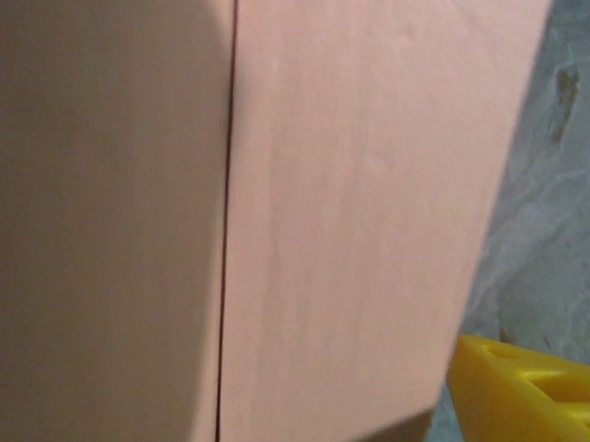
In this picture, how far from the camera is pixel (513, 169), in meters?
The depth is 0.120 meters.
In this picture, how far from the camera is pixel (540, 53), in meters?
The depth is 0.117 meters.
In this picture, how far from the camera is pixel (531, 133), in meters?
The depth is 0.117 meters.
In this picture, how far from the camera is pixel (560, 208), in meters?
The depth is 0.111 meters.
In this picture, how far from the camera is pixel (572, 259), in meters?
The depth is 0.109 meters.
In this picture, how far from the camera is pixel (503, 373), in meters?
The depth is 0.068 meters.
